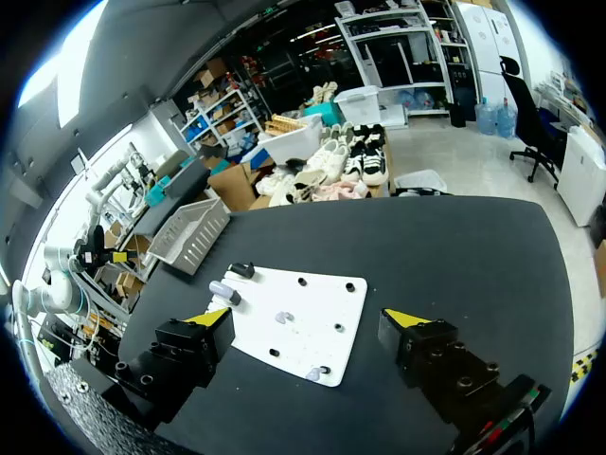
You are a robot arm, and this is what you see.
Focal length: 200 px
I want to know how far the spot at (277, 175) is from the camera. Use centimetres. 109.5 cm from the camera.
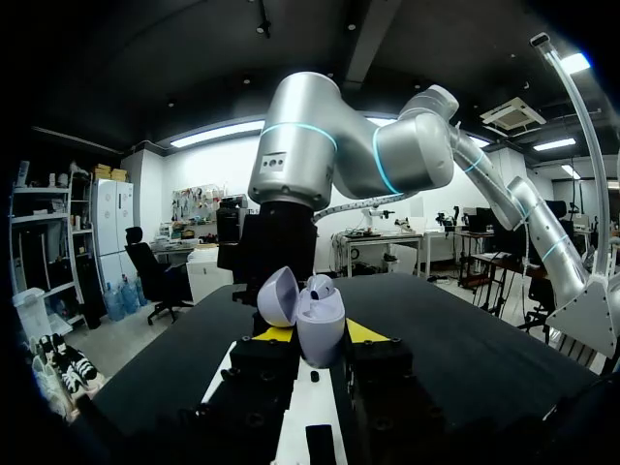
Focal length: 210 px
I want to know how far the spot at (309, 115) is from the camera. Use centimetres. 19.6 cm from the camera.
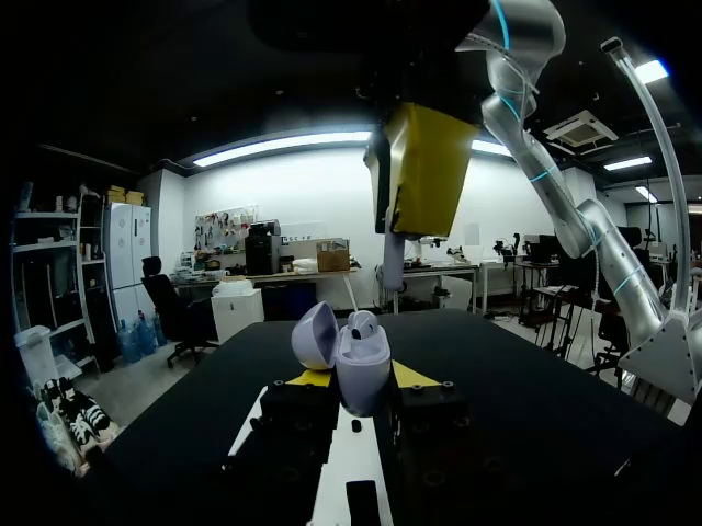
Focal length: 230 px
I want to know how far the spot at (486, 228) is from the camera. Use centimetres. 308.9 cm from the camera.
